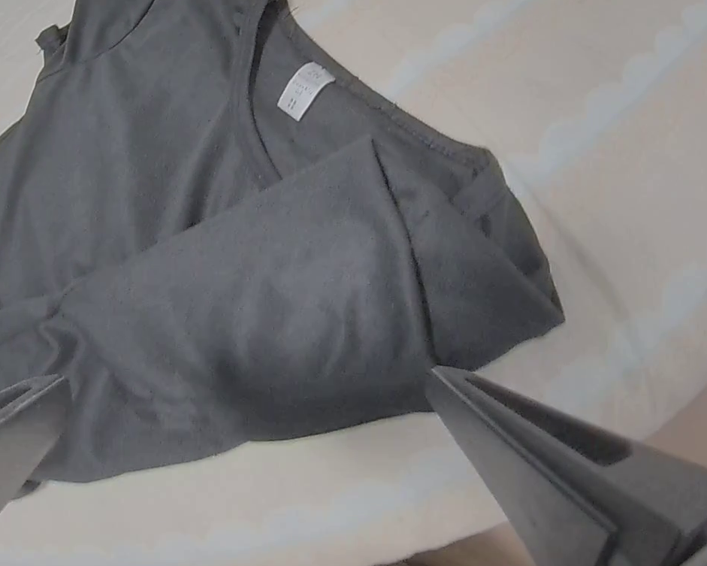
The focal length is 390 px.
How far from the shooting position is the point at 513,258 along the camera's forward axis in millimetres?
146

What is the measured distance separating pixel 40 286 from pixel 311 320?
17.9cm

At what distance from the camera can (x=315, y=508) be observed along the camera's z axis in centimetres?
14.9

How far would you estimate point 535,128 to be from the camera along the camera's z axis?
16.1 cm

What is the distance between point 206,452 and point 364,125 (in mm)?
160

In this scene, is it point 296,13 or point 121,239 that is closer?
point 121,239

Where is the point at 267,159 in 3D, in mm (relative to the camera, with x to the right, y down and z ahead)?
(-41, -60, 182)

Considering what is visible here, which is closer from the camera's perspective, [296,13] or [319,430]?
[319,430]

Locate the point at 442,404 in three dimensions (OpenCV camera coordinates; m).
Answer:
(0.023, 0.031, 0.105)

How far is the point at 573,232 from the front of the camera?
0.150 metres

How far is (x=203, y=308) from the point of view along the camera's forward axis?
5.44 inches

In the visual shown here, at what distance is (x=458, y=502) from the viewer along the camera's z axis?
143 mm

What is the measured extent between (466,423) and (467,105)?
0.138m

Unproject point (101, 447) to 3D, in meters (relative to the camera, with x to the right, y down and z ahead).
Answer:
(-0.110, 0.083, 0.156)

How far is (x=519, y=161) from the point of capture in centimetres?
16.0

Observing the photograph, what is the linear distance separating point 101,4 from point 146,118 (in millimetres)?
180

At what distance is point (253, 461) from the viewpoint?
6.06 inches

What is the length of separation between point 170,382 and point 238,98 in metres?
0.153

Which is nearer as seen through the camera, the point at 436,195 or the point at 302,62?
the point at 436,195

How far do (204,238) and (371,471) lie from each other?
11.0 centimetres

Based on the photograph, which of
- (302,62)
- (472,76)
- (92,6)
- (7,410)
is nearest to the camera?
(7,410)

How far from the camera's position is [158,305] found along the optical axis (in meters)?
0.144

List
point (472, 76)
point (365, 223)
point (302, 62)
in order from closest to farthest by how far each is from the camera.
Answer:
1. point (365, 223)
2. point (472, 76)
3. point (302, 62)
